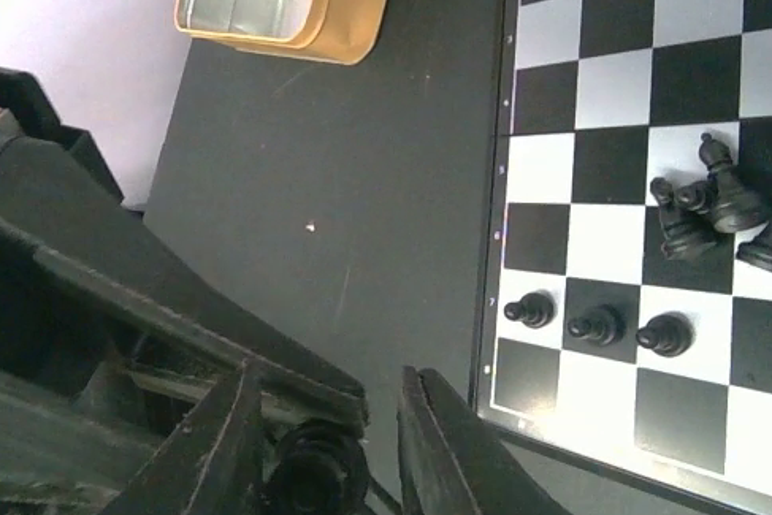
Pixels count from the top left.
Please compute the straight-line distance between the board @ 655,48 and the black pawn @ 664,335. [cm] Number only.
11.4
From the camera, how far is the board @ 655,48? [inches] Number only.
9.8
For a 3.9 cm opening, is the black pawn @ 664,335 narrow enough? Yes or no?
Yes.
